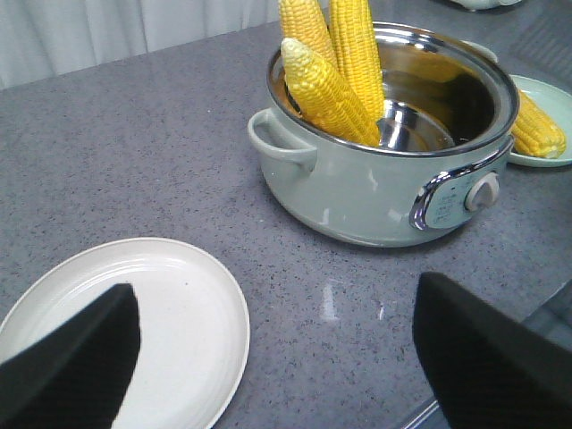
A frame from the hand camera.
Camera-to-point at (357, 388) range?
A) 35.4 cm
B) 74.5 cm
C) 156.5 cm
A) 35.4 cm
Could you estimate how far the point at (559, 196) is from the camera?
A) 22.3 cm
B) 34.0 cm
C) 79.1 cm
D) 51.8 cm
D) 51.8 cm
The point at (256, 351) is how far from the camera?
A) 16.7 cm
B) 24.9 cm
C) 11.2 cm
D) 37.1 cm
D) 37.1 cm
What depth does the camera see the point at (81, 203) at?
A) 48.3 cm
B) 70.6 cm
A) 48.3 cm
What's the z-distance of the point at (215, 40) from the camera?
A) 39.9 cm
B) 20.7 cm
C) 77.1 cm
C) 77.1 cm
Estimate the distance between the camera and the point at (156, 279).
A) 40.5 cm
B) 60.2 cm
C) 18.3 cm
D) 27.2 cm
A) 40.5 cm
Work out how far the point at (129, 199) is from the camera's viewpoint.
A) 29.7 cm
B) 49.0 cm
B) 49.0 cm
Give the 3D distance separating the point at (256, 351) and the point at (215, 40).
A) 28.2 cm
B) 57.2 cm
B) 57.2 cm
